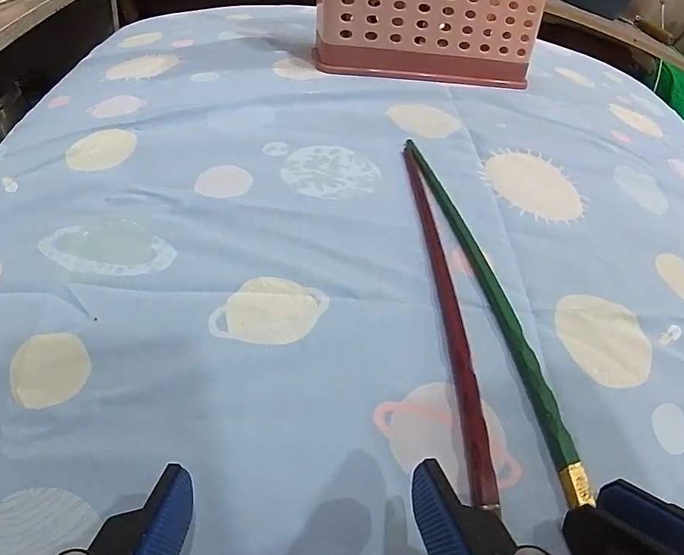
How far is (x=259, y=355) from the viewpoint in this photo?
0.538ft

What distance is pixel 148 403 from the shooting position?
0.146 m

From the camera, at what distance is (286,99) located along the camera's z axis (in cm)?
30.3

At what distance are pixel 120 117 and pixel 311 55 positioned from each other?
0.567ft

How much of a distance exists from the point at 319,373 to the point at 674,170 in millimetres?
358

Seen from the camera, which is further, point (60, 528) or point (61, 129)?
point (61, 129)

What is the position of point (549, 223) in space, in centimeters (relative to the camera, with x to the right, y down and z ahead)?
(11.3, -3.2, 23.7)

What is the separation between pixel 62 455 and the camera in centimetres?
12.8

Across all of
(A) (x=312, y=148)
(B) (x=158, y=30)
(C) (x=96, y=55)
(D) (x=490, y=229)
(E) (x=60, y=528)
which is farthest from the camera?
(B) (x=158, y=30)

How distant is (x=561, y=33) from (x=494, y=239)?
2.662ft

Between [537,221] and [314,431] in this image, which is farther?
[537,221]

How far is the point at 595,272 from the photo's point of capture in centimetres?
21.5

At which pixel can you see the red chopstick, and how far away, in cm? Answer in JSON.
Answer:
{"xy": [455, 325], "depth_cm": 18.0}

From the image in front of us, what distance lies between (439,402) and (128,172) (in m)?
0.198

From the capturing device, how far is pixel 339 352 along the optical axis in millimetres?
169

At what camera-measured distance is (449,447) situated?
14.6 centimetres

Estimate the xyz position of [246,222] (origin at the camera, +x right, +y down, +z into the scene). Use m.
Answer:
(-0.044, -0.026, 0.212)

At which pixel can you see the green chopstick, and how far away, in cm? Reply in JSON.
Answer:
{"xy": [497, 310], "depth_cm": 18.8}

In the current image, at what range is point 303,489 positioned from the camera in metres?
0.132
